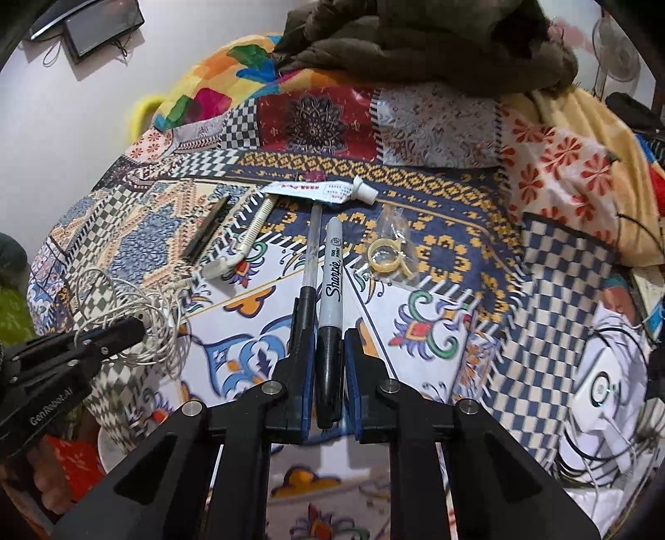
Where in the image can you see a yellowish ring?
(385,256)

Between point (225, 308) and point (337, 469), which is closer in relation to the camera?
point (337, 469)

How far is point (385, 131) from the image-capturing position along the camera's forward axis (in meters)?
0.27

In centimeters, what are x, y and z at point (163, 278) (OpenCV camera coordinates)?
(-15.4, 0.4, 21.2)

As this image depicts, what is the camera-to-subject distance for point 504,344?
16.8cm

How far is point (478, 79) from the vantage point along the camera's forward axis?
18.2cm

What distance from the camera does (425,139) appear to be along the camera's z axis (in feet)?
0.82

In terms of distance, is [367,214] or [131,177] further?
[131,177]

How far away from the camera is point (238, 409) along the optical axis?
65mm

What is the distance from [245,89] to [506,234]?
1.869 ft

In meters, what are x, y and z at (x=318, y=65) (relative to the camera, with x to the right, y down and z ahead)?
(-0.009, -0.307, 0.284)

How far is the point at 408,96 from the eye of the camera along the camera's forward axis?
244 millimetres

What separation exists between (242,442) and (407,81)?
360mm

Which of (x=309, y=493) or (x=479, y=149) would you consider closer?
(x=309, y=493)

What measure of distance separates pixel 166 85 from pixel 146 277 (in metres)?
1.40

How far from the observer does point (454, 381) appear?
128 millimetres

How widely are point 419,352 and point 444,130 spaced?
248mm

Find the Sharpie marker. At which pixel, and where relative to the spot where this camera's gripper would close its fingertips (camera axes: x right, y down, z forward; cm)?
(331,291), offset (0.2, -2.8, 0.8)

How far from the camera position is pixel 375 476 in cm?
10.7
